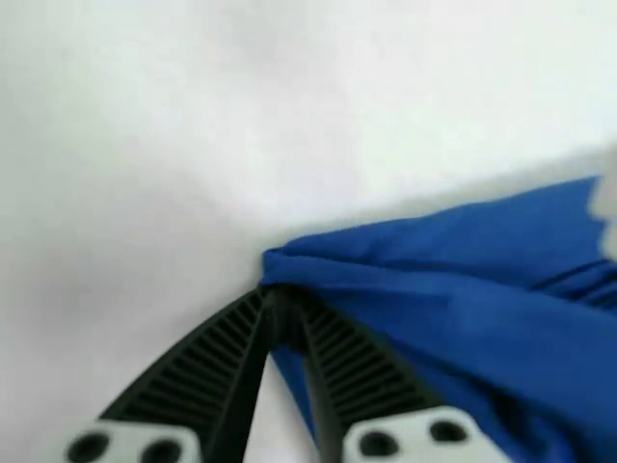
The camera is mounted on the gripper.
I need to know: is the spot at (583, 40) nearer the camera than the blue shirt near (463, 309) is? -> yes
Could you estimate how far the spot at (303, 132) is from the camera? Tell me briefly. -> Around 0.112 m.
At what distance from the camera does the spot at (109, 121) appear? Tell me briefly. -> I'd estimate 0.111 m.
